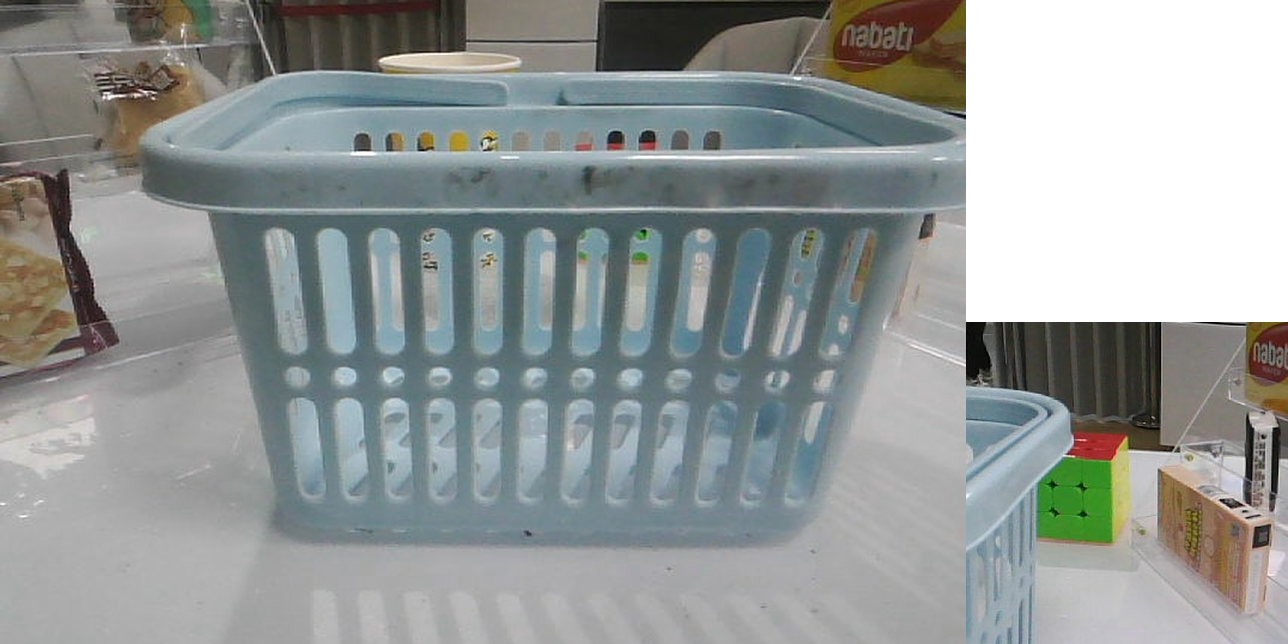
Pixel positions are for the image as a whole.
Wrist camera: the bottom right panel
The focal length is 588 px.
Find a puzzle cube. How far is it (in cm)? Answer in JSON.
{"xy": [1085, 486], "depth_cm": 57.8}
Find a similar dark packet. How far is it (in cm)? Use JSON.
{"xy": [1262, 456], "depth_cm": 48.9}
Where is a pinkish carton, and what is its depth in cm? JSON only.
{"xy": [1214, 540], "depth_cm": 49.8}
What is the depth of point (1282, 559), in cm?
59.2
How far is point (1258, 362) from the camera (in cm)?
54.1
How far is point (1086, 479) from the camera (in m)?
0.573
